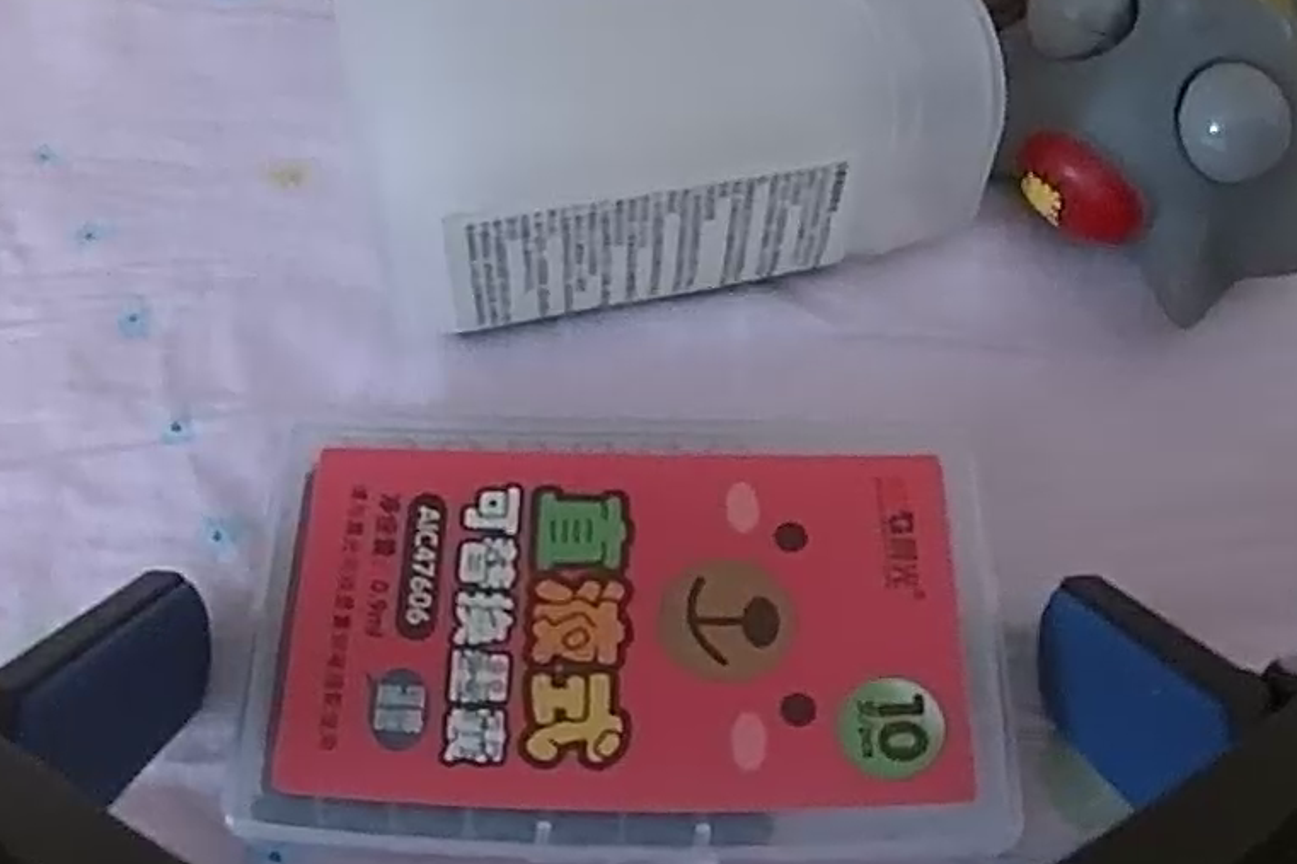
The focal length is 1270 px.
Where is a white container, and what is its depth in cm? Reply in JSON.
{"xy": [643, 77], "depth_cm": 15.4}
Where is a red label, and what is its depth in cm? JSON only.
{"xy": [512, 631], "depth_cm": 13.9}
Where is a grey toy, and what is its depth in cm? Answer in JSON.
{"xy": [1173, 77], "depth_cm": 16.3}
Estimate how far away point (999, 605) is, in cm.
15.1
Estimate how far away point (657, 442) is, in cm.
15.9
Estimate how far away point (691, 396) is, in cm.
17.0
